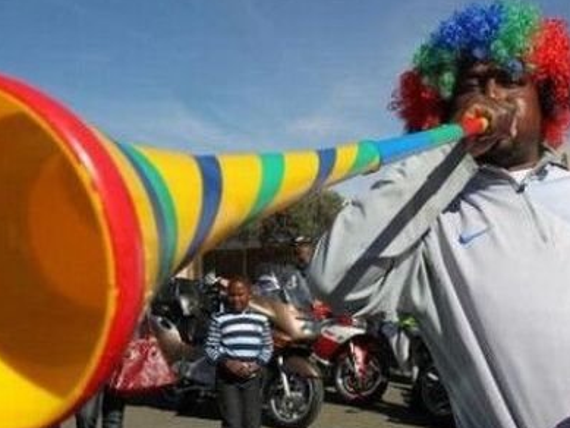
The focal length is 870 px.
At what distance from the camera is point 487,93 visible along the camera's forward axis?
2319 millimetres

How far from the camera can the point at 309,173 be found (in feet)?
4.75

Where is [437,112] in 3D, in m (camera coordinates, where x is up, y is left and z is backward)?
(0.29, -0.43, -2.47)

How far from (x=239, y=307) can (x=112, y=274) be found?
7278 mm

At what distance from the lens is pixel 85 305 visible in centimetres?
120

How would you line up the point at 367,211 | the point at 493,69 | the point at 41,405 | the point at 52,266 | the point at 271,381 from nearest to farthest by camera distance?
1. the point at 41,405
2. the point at 52,266
3. the point at 367,211
4. the point at 493,69
5. the point at 271,381

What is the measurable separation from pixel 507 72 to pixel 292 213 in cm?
3637

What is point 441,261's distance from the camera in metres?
2.02

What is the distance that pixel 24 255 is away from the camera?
4.37 ft

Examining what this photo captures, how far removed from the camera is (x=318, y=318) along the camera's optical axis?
10.3 m

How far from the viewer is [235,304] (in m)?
8.16

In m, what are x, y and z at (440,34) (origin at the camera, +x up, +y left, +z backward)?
(0.51, -0.44, -2.44)

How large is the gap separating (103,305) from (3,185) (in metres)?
0.37

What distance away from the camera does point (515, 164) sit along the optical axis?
2.21 metres

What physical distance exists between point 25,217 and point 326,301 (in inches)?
33.1

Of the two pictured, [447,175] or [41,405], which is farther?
[447,175]

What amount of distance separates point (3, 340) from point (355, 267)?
890 millimetres

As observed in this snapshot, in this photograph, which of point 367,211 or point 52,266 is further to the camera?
point 367,211

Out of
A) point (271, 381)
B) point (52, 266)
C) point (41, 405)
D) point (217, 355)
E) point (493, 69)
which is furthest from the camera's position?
point (271, 381)

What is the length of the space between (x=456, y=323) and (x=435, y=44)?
856mm

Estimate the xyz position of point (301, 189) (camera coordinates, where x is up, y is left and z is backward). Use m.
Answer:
(0.04, -0.03, -1.44)

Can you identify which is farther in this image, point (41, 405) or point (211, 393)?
point (211, 393)

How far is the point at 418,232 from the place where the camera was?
198 centimetres
